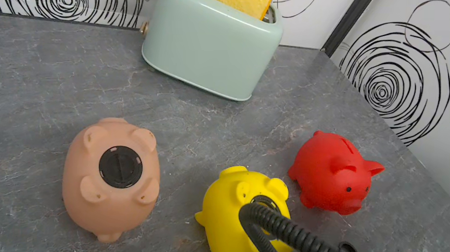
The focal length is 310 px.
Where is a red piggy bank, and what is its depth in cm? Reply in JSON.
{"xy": [331, 171], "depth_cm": 45.1}
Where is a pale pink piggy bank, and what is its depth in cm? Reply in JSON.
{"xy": [112, 164], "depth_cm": 31.8}
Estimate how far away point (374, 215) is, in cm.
54.8
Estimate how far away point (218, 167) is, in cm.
49.0
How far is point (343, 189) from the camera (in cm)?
44.6
